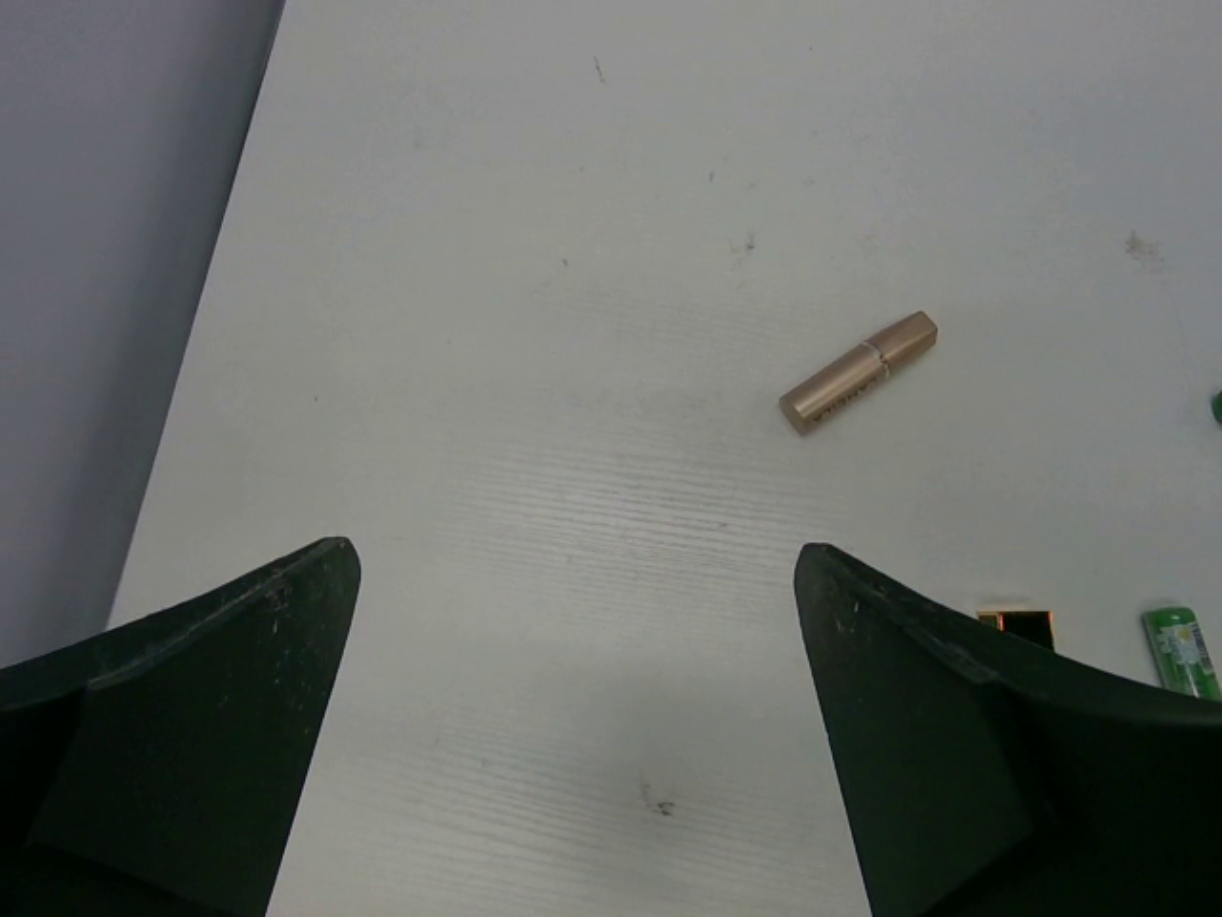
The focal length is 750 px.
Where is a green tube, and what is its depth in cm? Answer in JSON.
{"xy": [1177, 640], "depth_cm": 31.7}
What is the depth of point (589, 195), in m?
0.40
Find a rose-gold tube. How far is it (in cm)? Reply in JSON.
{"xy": [902, 342], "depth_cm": 34.9}
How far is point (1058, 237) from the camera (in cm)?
37.0
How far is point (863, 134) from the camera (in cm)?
38.9
